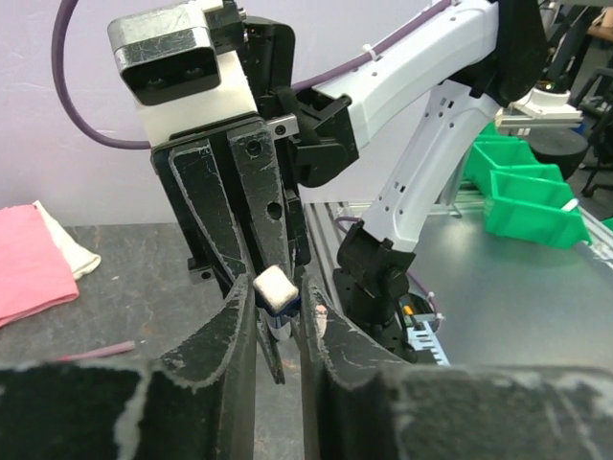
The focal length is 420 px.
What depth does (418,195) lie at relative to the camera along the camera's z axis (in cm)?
47.8

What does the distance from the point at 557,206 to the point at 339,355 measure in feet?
2.888

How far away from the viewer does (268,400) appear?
488mm

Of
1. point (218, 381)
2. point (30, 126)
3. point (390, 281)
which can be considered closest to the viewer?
point (218, 381)

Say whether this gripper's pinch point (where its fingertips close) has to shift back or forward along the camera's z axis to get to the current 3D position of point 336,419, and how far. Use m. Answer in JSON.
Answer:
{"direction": "back", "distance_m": 0.096}

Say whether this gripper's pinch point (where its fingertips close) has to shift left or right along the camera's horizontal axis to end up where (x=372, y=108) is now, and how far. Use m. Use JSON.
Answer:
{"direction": "right", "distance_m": 0.065}

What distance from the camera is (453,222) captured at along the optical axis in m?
0.822

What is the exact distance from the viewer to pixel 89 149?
697 mm

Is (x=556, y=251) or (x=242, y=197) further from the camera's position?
(x=556, y=251)

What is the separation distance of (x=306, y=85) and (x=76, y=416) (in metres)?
0.353

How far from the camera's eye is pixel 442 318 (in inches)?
24.05

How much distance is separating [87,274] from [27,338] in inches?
5.20

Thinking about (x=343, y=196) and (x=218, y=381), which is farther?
(x=343, y=196)

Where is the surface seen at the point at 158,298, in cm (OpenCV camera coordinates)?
(-22.1, 10.2, 60.4)

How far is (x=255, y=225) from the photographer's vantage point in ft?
0.676

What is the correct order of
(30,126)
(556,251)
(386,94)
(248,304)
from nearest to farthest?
1. (248,304)
2. (386,94)
3. (30,126)
4. (556,251)

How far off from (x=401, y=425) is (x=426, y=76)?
1.273 feet

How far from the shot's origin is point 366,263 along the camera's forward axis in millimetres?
507

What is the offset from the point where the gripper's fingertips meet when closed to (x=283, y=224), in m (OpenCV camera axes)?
(-0.002, -0.022, 0.060)

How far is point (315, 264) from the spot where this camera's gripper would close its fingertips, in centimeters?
54.8

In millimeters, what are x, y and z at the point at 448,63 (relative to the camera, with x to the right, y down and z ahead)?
(129, -152, 384)

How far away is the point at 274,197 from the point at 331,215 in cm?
61.2

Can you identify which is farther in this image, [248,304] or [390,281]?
[390,281]

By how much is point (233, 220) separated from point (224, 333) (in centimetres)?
12.0

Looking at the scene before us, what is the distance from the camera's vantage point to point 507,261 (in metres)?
0.734

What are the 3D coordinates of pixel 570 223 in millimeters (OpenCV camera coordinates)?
(462, -11, 746)

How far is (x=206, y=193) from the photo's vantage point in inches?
7.97
